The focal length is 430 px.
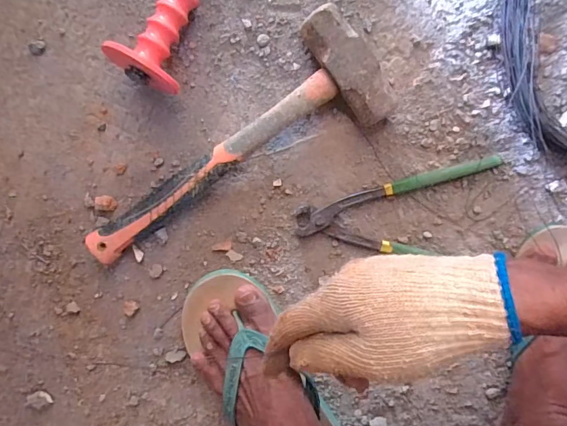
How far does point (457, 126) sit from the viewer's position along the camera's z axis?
17.74 inches

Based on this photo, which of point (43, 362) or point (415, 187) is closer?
point (415, 187)

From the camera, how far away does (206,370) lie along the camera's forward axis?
1.545 feet

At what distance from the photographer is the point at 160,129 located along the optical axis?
1.497 ft

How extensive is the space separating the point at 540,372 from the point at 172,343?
1.278 ft

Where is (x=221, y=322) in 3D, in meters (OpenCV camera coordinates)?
(-0.064, 0.114, 0.454)

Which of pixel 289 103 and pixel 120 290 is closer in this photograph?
pixel 289 103

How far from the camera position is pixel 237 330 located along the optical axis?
0.461 metres

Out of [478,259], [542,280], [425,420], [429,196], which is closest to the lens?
[542,280]

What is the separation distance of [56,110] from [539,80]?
19.61 inches

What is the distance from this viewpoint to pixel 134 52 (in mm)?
391

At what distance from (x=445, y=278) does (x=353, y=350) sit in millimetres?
73

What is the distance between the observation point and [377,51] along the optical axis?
0.442 meters

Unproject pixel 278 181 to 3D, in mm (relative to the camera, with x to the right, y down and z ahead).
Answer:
(-5, -34, 465)

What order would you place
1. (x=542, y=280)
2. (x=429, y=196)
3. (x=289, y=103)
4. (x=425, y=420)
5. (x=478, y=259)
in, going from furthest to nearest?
(x=425, y=420)
(x=429, y=196)
(x=289, y=103)
(x=478, y=259)
(x=542, y=280)

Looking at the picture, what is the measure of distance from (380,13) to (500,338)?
0.330m

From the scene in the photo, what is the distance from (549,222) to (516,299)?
27.6cm

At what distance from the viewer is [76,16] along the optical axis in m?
0.436

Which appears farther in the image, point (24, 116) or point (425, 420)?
point (425, 420)

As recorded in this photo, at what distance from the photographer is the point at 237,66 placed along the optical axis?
0.446m

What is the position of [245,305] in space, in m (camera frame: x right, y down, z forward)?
(-0.039, 0.095, 0.454)

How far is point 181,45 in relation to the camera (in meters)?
0.438

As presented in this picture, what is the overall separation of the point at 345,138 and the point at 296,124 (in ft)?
0.178
